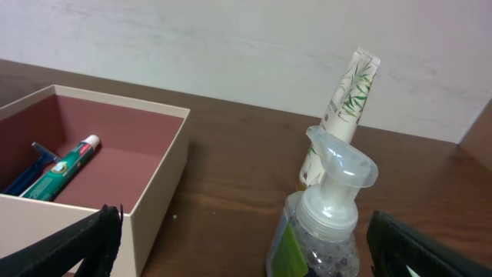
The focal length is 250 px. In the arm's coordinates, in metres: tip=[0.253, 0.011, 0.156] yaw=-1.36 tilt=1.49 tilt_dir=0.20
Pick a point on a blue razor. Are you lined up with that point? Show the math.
Blue razor: pixel (29, 175)
Where the gripper would land if lowered vertically: below the picture
Offset right in the picture ≈ -0.242 m
Offset up in the picture ≈ 0.169 m
Picture right, in the arm's axes = (cos(yaw), sin(yaw)) = (cos(-1.36), sin(-1.36)) = (0.209, -0.978)
Picture up, in the arm's axes = (-sin(yaw), cos(yaw)) = (0.978, 0.209)
Move = offset right · picture right + offset up · picture up = -0.242 · (0.209, -0.978) + 0.169 · (0.978, 0.209) = (0.115, 0.272) m
Goal = tip + move = (0.253, 0.011) + (0.115, 0.272) = (0.368, 0.283) m
Length of the move = √(0.115² + 0.272²) = 0.295 m
Lined up (within 0.02 m)? 0.295 ≥ 0.02, so no
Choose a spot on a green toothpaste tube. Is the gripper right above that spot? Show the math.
Green toothpaste tube: pixel (50, 184)
Where the gripper would land if lowered vertically: below the picture
Offset right in the picture ≈ -0.208 m
Offset up in the picture ≈ 0.155 m
Picture right, in the arm's axes = (cos(yaw), sin(yaw)) = (cos(-1.36), sin(-1.36)) = (0.209, -0.978)
Picture up, in the arm's axes = (-sin(yaw), cos(yaw)) = (0.978, 0.209)
Move = offset right · picture right + offset up · picture up = -0.208 · (0.209, -0.978) + 0.155 · (0.978, 0.209) = (0.108, 0.236) m
Goal = tip + move = (0.253, 0.011) + (0.108, 0.236) = (0.361, 0.247) m
Length of the move = √(0.108² + 0.236²) = 0.260 m
Lined up (within 0.02 m)? 0.260 ≥ 0.02, so no
